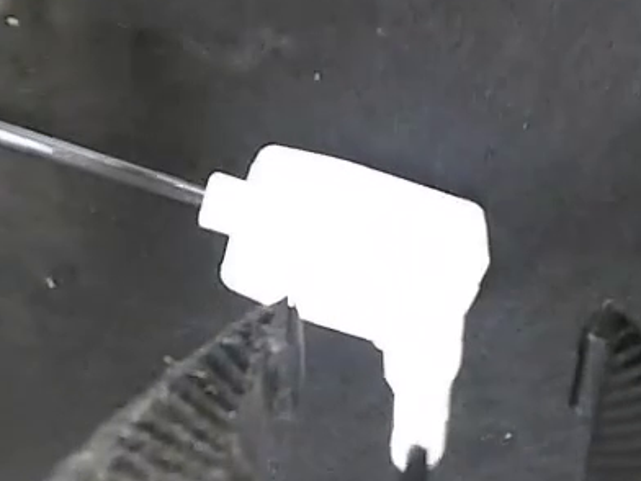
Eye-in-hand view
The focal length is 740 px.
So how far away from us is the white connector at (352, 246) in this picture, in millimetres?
143 mm

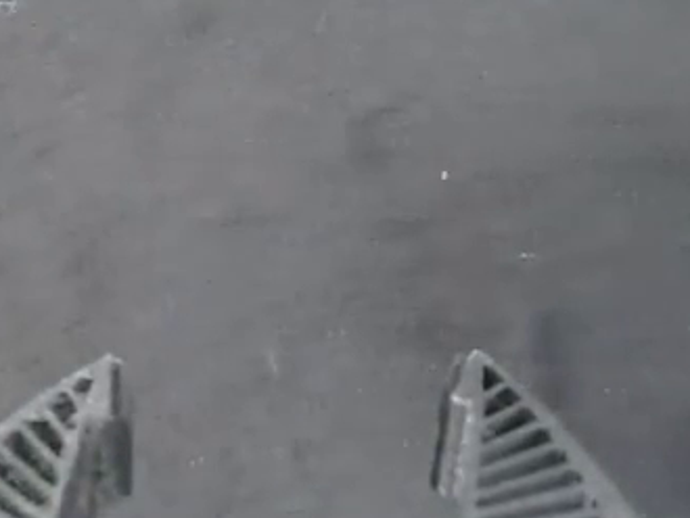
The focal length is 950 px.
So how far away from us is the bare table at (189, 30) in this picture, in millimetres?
196 mm

